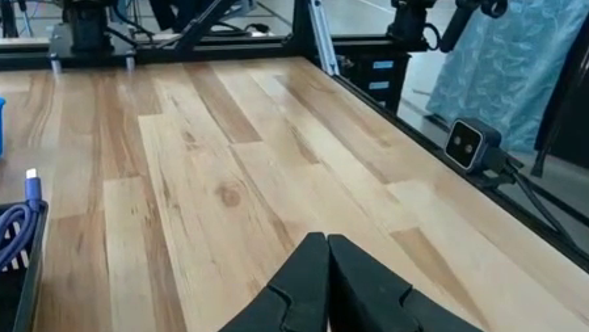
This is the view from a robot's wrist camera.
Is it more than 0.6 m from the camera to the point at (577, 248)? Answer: no
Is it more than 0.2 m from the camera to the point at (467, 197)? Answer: yes
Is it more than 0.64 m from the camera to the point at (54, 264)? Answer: no
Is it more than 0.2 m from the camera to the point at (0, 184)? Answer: yes
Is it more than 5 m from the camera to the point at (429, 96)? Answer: no
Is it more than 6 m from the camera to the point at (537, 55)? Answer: no
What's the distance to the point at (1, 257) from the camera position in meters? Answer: 0.250 m
